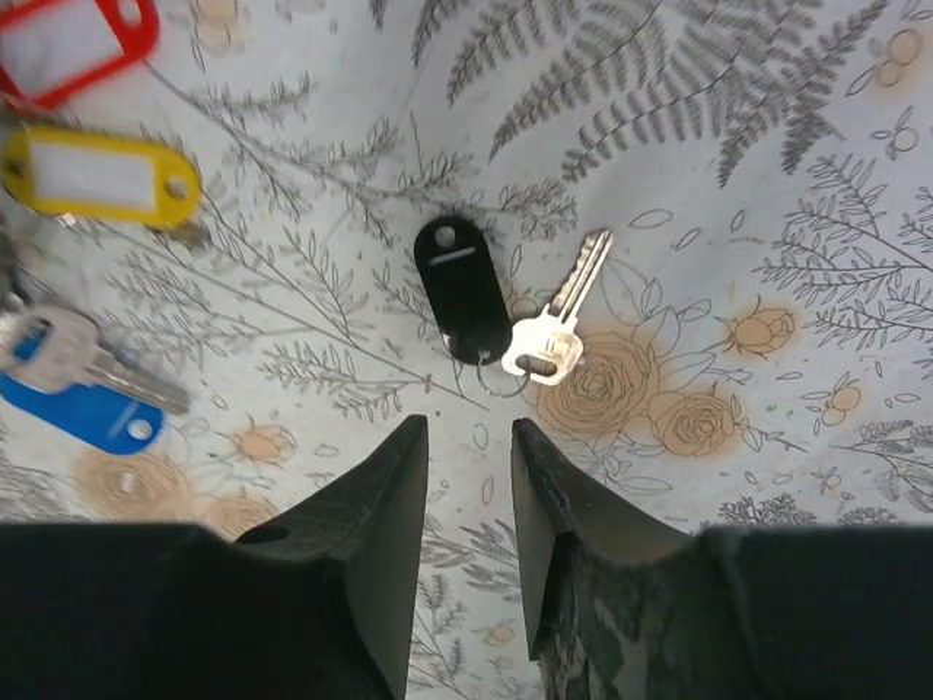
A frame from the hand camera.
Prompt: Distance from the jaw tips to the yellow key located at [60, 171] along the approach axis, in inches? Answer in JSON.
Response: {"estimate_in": 2.2}

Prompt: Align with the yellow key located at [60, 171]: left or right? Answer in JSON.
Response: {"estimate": "left"}

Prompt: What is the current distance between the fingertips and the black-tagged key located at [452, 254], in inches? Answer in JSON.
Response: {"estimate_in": 2.0}

